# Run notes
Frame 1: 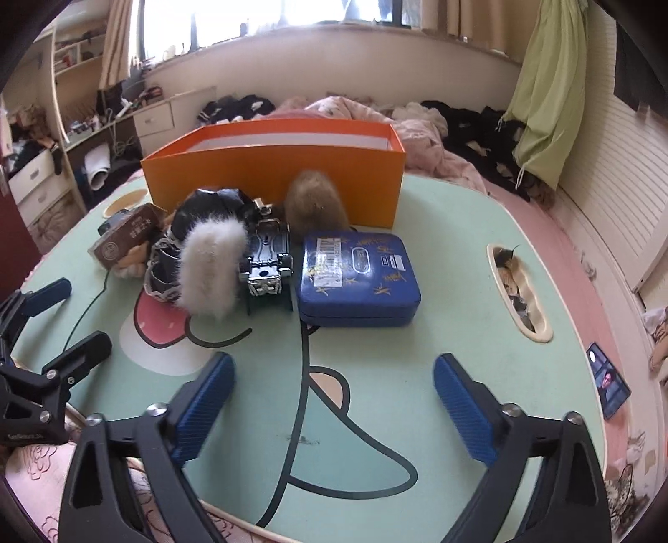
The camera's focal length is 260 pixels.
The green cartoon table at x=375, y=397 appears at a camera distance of 11.0 centimeters.
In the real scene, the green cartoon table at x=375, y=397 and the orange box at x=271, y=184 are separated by 16.9 centimeters, point to point.
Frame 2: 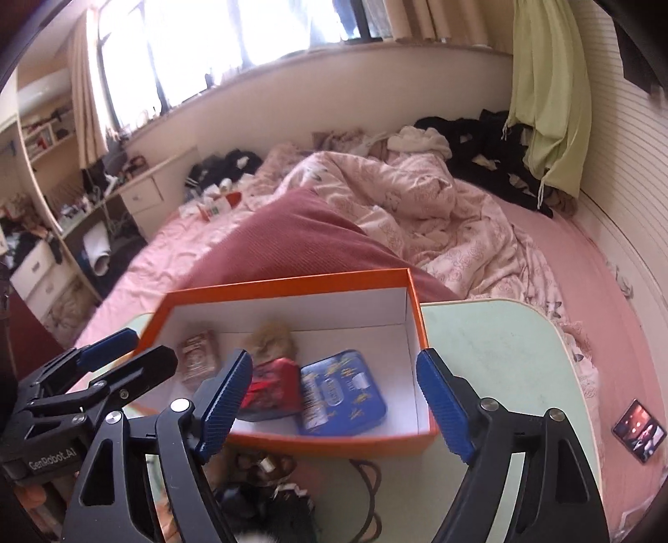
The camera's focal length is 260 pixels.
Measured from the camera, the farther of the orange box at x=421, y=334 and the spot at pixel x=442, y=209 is the spot at pixel x=442, y=209.
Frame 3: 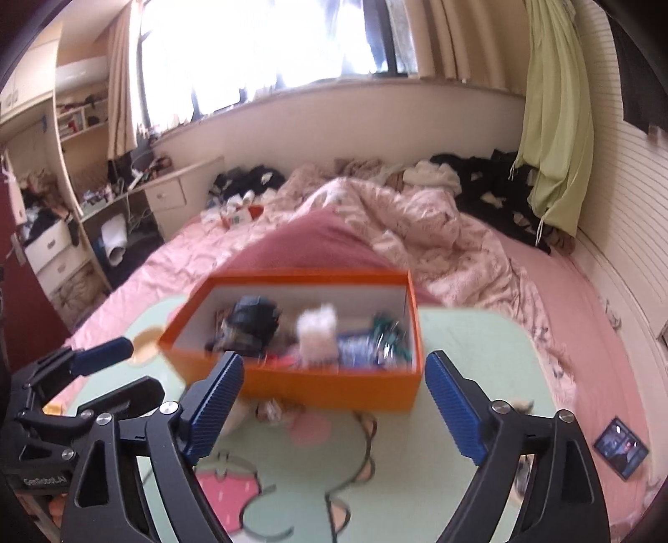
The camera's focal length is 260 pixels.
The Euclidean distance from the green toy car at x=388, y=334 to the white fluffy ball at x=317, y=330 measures 7.4 centimeters.
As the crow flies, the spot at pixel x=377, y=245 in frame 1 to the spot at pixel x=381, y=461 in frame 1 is 12.0 centimeters.
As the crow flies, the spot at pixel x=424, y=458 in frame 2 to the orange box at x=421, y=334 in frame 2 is 9.1 centimeters.
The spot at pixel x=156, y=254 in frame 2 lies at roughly 88.3 centimeters from the camera.
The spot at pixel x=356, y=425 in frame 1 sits 10.1 centimeters from the camera.
